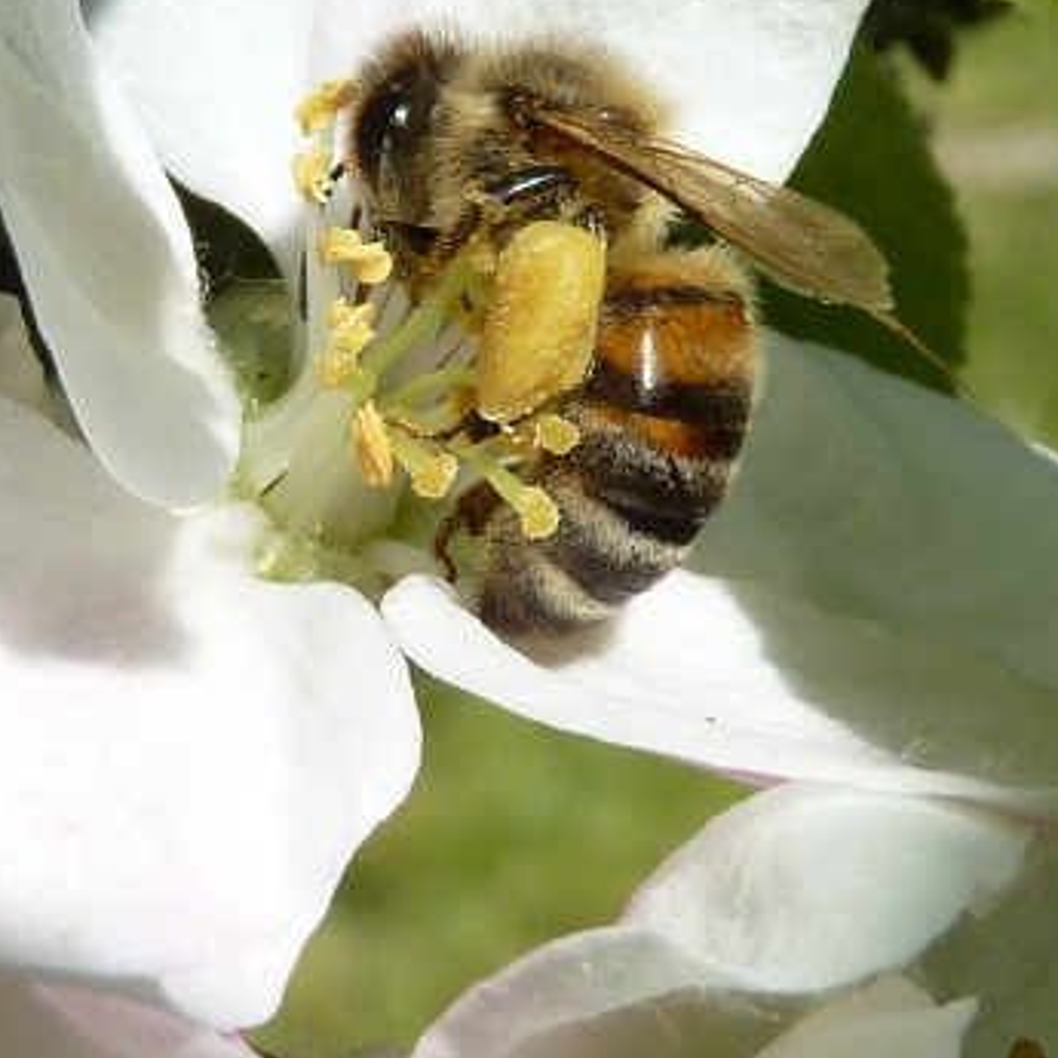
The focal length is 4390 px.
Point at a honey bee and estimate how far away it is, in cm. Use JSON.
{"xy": [584, 302], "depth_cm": 9.0}
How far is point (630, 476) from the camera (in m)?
0.09
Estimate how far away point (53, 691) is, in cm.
7.9
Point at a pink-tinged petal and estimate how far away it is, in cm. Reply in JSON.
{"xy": [890, 719], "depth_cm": 8.4}
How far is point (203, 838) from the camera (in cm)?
7.6
